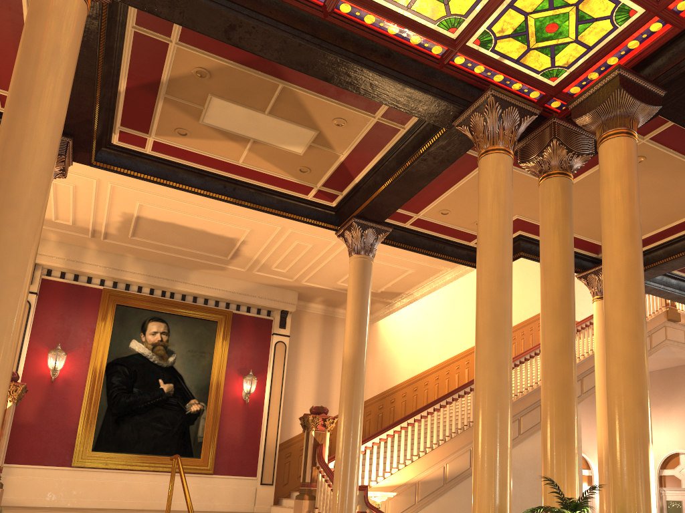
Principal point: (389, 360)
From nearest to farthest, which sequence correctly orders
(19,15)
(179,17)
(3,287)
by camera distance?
(3,287) → (179,17) → (19,15)

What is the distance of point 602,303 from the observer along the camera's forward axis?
9.82 m

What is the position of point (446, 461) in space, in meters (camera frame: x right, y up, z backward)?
(1.05, -1.79, -10.26)

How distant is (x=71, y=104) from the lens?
6244mm

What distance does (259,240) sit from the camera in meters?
10.4

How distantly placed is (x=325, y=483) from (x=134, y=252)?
612cm

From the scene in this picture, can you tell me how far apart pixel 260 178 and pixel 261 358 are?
5258 mm

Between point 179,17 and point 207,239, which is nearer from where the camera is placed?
point 179,17

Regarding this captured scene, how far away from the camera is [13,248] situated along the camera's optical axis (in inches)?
143

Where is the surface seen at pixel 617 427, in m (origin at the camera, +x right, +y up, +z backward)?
(1.94, -0.57, -4.92)

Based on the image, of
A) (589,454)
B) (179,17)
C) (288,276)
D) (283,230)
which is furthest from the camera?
(589,454)

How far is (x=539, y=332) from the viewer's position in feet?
55.9

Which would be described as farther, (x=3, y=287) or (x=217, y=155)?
(x=217, y=155)

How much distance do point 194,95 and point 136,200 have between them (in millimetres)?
3254

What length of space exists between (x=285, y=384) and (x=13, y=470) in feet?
17.5

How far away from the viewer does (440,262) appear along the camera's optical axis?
436 inches

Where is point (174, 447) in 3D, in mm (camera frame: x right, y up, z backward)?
(-4192, -1726, -11490)

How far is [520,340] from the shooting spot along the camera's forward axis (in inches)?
655

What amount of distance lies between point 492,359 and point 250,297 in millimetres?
8190

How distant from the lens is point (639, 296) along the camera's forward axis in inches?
202

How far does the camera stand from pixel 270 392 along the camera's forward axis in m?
12.5

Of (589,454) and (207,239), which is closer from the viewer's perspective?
(207,239)

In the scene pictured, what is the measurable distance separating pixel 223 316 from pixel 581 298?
36.7ft
